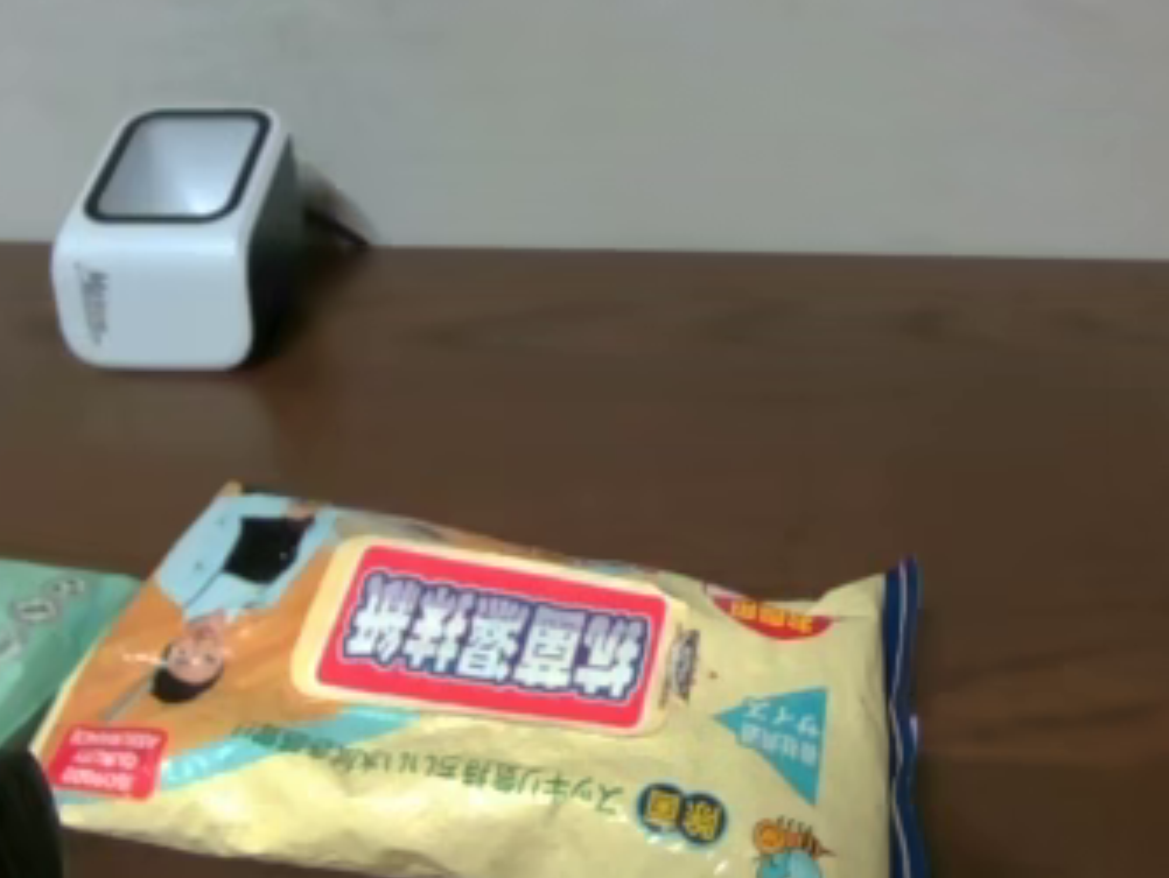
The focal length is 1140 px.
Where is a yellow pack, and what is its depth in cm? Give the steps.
Position in the image: (386, 694)
Edges: (136, 604), (912, 802)
Apparent span = sqrt((912 - 136)^2 + (802 - 604)^2) = 801 px
Actual span ≈ 19.8 cm
Depth = focal length * actual span / apparent span = 1140 * 19.8 / 801 = 28.2 cm
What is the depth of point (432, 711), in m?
0.266
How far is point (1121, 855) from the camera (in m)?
0.276
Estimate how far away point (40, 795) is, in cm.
9.3
